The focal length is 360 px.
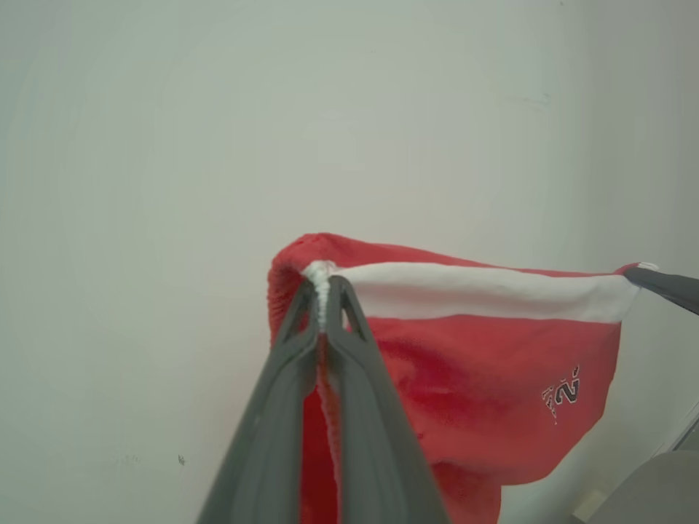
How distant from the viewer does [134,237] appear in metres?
0.239

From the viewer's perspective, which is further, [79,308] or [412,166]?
[412,166]

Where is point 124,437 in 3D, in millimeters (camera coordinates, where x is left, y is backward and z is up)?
(164, -237, -128)

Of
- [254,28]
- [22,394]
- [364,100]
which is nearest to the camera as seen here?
[22,394]

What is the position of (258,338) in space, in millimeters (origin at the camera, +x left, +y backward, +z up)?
(76, -290, -64)

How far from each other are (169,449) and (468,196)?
0.375m

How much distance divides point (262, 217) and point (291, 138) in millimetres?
73

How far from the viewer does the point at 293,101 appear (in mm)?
304

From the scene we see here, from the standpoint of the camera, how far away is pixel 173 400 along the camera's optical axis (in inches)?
10.08

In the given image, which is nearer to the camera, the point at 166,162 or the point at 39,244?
the point at 39,244

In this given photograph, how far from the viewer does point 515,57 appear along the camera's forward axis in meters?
0.419

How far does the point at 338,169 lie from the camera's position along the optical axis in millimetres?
321

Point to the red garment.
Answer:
(471, 357)

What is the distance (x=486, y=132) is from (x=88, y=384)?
44.3 centimetres

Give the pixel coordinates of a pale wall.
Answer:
(70,181)

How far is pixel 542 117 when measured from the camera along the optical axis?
450 mm

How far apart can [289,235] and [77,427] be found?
0.684 feet

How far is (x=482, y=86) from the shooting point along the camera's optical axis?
401 mm

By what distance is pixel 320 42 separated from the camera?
0.314 m
